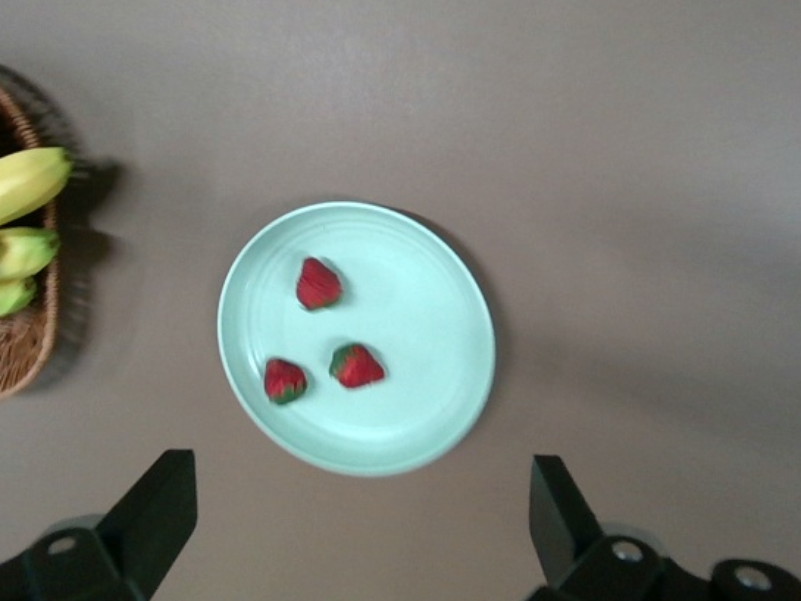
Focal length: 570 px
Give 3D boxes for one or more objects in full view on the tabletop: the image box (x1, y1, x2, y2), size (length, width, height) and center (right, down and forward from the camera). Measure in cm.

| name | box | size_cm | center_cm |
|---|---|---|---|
| turquoise plate | [218, 203, 495, 476] | [19.3, 19.3, 2.2] | [-3.3, 2.8, 41.1] |

